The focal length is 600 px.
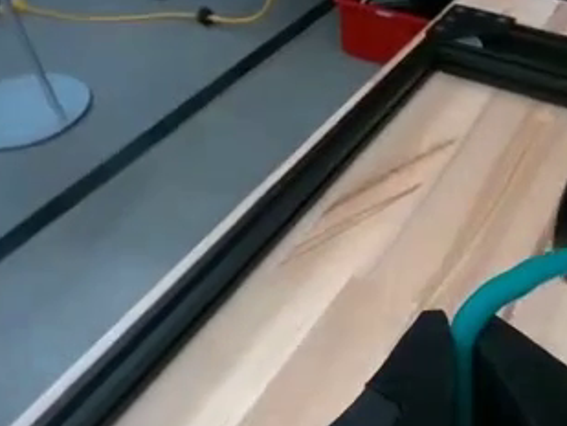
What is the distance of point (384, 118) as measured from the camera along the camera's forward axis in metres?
0.451

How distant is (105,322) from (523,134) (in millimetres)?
1174

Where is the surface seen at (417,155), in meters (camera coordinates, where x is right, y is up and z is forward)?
(0.098, 0.042, 0.424)

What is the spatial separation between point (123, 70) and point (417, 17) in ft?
3.383

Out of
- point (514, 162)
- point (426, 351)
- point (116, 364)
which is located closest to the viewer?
point (426, 351)

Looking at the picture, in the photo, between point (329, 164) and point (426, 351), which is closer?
point (426, 351)

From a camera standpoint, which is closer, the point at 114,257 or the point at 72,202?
the point at 114,257

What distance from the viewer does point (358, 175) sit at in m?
0.415

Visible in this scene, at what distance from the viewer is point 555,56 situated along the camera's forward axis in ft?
1.547

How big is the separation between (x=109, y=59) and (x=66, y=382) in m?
2.114

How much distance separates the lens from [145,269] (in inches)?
59.35

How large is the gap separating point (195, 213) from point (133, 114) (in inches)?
21.21

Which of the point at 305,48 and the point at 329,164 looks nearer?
the point at 329,164

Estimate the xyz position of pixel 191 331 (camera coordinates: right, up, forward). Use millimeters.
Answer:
(-48, -65, 334)

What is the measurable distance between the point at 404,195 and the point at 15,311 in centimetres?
129.3

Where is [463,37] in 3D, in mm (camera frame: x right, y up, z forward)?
(154, 150, 495)

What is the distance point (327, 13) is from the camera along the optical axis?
2.369m

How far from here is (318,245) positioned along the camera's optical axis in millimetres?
373

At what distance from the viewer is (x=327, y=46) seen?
2.191 m

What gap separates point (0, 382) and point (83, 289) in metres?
0.262

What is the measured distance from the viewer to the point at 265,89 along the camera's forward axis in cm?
202.7

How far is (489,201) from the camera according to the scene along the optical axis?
381mm

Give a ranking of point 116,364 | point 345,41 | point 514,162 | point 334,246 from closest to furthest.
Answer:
point 116,364, point 334,246, point 514,162, point 345,41
